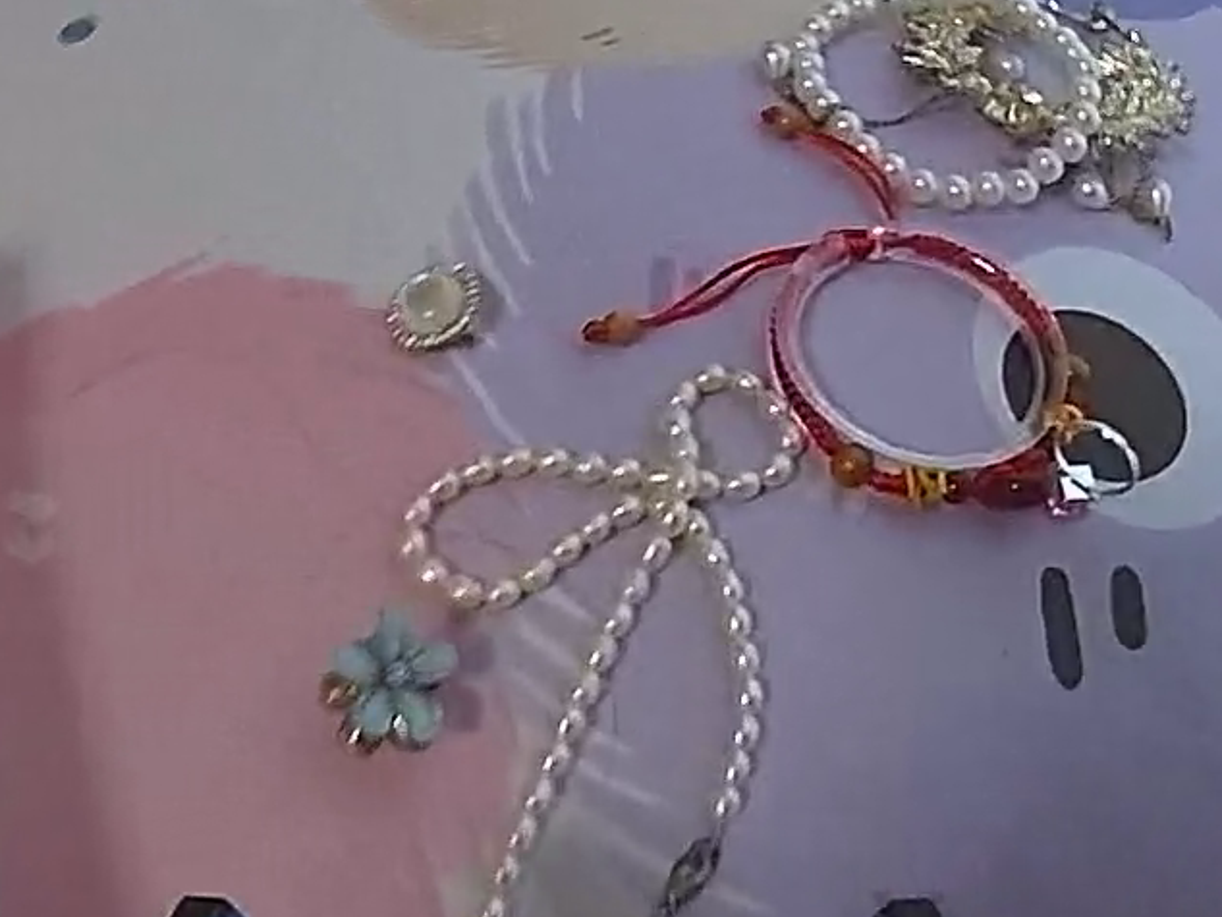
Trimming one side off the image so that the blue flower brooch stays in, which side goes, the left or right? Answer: Right.
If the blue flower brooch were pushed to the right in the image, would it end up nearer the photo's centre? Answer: Yes.
